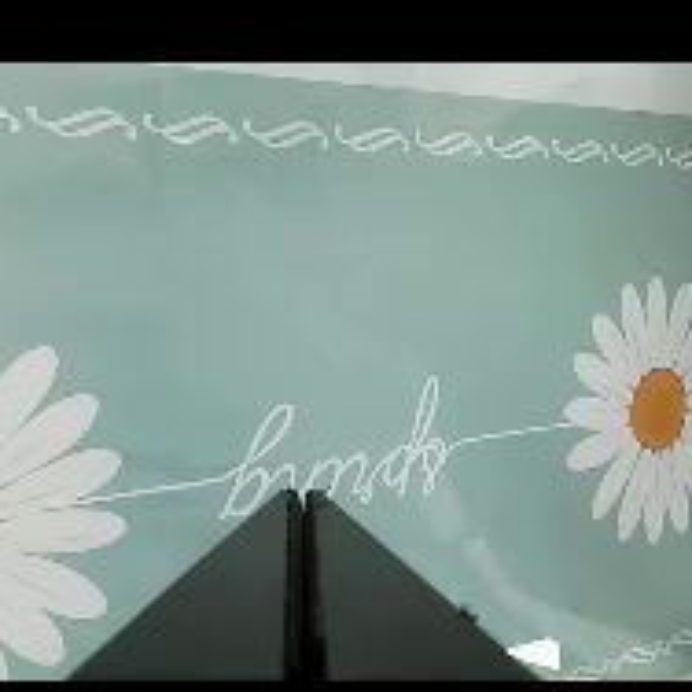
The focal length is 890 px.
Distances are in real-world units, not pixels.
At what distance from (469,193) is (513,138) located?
0.03 metres

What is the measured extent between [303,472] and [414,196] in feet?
0.36

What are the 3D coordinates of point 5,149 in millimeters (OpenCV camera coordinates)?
(-98, -57, 255)

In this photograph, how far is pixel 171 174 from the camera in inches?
11.11

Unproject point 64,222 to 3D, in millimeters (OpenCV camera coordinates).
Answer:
(-85, -37, 265)

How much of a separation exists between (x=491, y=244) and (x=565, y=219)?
42 millimetres

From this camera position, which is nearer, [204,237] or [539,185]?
[204,237]

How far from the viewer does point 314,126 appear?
1.017 feet

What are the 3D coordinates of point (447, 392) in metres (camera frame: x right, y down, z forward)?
(0.039, 0.018, 0.346)

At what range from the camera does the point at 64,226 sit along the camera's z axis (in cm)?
26.5

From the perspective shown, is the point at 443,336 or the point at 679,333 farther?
the point at 679,333

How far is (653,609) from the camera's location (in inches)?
16.47

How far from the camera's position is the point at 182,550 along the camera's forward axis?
0.948ft

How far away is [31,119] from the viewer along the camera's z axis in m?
0.26

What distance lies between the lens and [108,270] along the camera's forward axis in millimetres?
272

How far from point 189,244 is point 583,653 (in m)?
0.26

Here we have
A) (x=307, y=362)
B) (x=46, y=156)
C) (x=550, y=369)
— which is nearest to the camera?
(x=46, y=156)

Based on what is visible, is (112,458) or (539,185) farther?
(539,185)

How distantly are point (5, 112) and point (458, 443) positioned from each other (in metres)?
0.20

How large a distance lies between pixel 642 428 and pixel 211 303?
220 millimetres

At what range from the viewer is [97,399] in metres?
0.27

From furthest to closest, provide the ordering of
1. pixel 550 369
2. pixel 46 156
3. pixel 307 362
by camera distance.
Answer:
pixel 550 369, pixel 307 362, pixel 46 156

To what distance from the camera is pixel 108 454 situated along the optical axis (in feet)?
0.90
